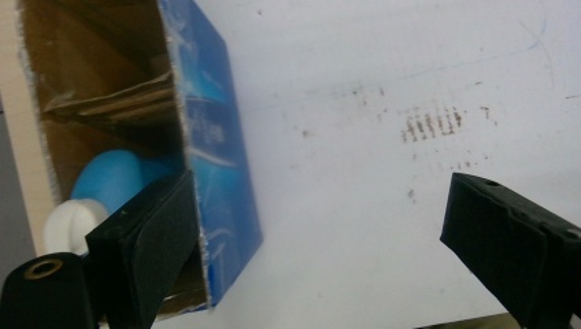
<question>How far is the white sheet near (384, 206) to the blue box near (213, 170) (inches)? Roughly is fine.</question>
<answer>roughly 9 in</answer>
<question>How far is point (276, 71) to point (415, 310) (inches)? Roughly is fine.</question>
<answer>roughly 13 in</answer>
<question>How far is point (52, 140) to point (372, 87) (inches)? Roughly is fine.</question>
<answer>roughly 12 in</answer>
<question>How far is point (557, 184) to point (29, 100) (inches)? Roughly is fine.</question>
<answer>roughly 26 in</answer>
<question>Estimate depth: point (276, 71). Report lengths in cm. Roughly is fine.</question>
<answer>roughly 36 cm</answer>
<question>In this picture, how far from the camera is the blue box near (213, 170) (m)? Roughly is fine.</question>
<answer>roughly 0.23 m</answer>
